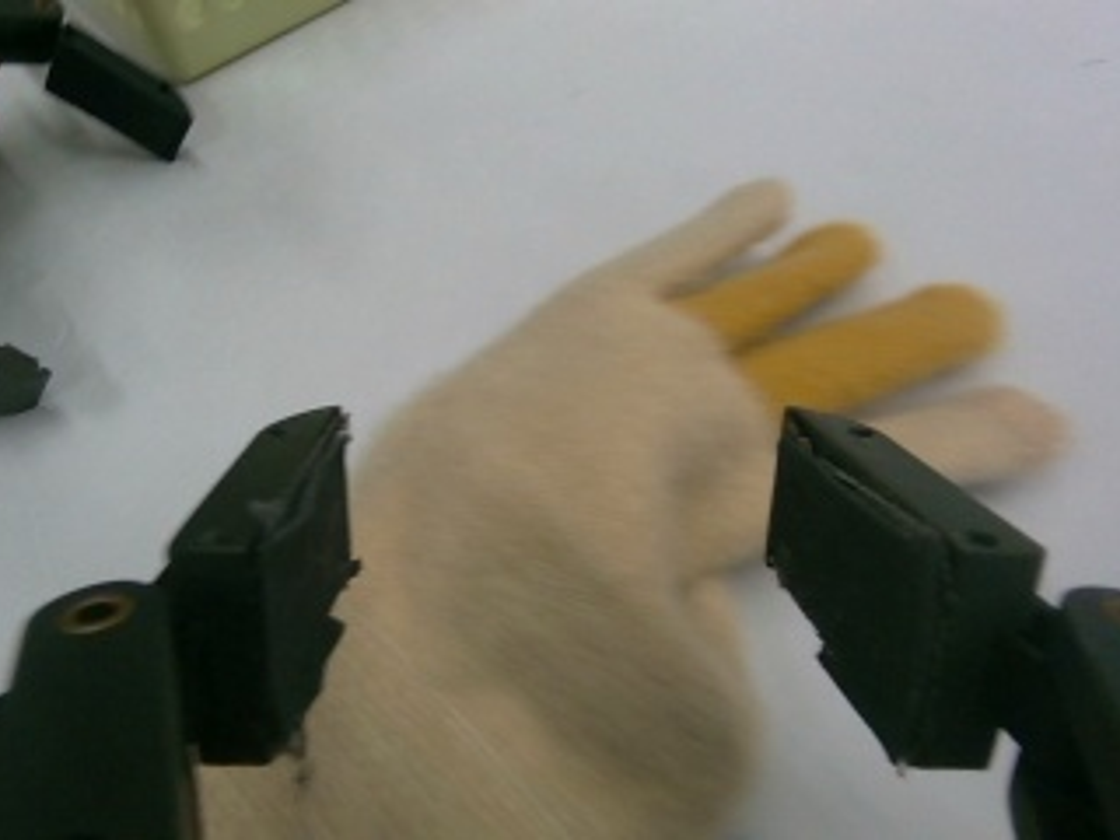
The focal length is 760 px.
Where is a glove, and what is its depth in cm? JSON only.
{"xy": [537, 708], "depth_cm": 11.0}
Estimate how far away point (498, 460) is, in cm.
14.7
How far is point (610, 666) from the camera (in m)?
0.109
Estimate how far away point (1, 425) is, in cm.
19.0
